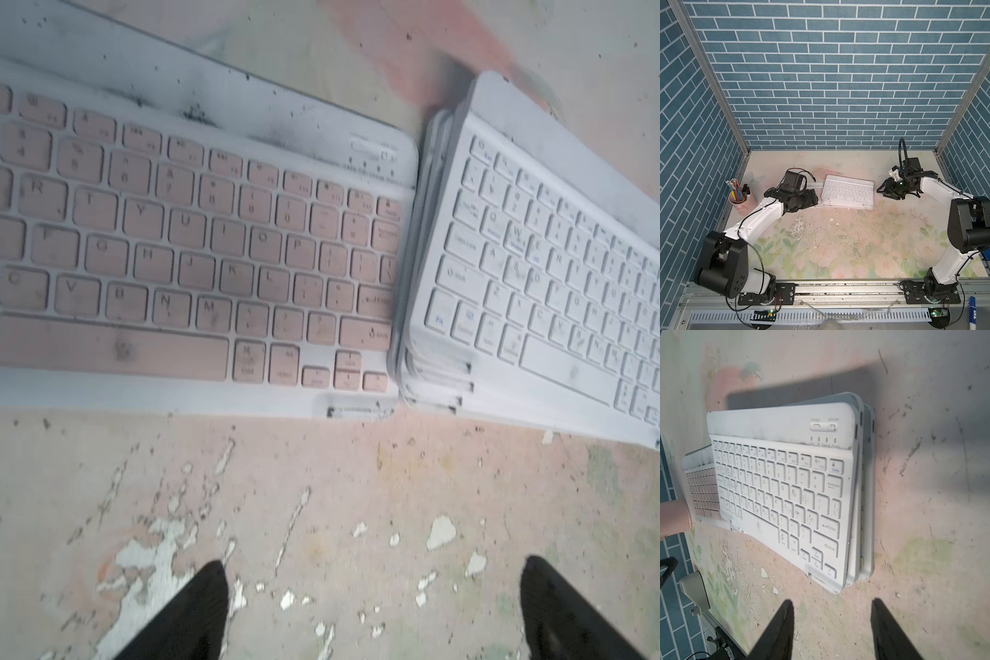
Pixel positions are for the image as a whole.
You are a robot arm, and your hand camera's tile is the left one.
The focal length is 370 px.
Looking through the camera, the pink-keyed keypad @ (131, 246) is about 15.5 cm away.
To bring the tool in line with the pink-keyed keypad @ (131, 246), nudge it left.
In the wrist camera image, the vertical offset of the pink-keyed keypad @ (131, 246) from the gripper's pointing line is 5.2 cm up.
